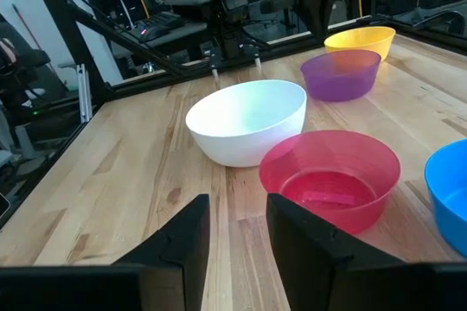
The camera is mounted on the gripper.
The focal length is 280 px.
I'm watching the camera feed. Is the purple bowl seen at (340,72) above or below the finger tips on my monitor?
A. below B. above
B

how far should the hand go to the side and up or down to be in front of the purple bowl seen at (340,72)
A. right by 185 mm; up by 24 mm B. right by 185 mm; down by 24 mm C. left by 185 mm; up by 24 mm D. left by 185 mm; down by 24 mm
A

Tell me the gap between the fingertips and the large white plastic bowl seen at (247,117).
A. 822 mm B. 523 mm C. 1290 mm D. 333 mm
D

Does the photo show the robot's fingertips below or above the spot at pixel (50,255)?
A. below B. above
B

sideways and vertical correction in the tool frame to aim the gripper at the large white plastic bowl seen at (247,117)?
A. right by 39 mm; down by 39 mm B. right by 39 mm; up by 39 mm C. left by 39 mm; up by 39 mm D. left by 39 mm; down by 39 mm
A

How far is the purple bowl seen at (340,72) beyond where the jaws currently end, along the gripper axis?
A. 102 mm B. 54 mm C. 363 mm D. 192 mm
C

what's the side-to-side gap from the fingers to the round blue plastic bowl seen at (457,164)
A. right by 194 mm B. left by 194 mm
A

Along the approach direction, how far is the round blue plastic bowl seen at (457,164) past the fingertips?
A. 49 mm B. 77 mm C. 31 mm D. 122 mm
D

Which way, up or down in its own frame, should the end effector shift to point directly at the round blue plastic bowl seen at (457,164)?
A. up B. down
B

